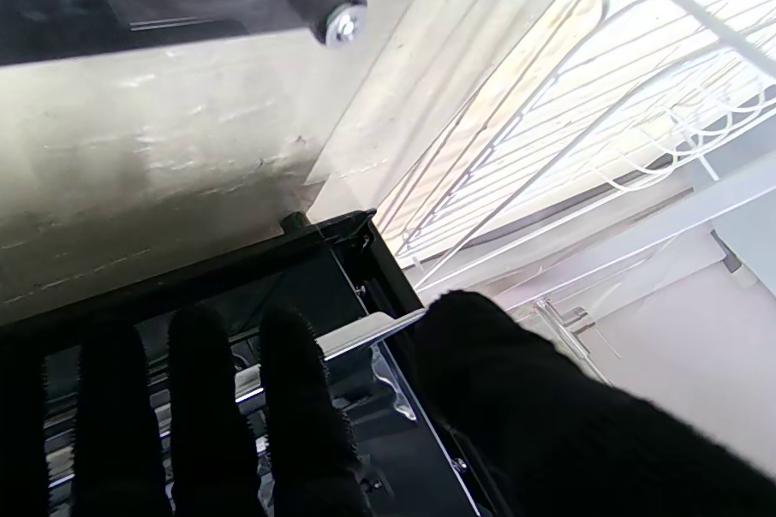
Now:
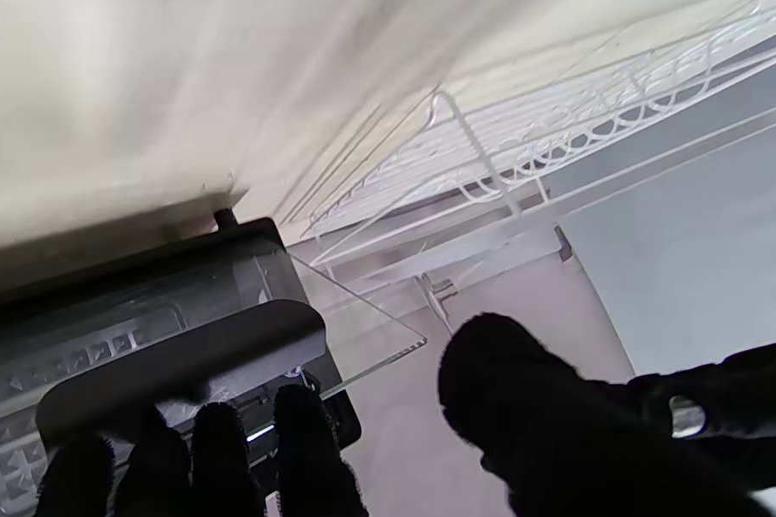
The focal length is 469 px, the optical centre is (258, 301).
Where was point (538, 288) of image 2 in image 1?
[703, 309]
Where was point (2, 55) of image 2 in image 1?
out of view
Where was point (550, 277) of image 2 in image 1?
[715, 295]
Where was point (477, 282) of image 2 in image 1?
[618, 309]
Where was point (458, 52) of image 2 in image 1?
out of view
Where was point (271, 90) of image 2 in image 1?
out of view
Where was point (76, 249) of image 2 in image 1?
[93, 276]
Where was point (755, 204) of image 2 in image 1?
out of view
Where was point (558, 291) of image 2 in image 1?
[732, 311]
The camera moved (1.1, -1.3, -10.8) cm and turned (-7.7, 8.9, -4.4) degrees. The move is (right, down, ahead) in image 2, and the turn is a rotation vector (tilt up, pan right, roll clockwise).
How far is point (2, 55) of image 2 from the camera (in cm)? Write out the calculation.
In image 1: out of view, so can't triangulate
Estimated depth ≈ 12.6 cm
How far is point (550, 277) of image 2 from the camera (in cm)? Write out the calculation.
In image 1: (715, 295)
Lens distortion: too large to triangulate
Estimated depth ≈ 86.9 cm
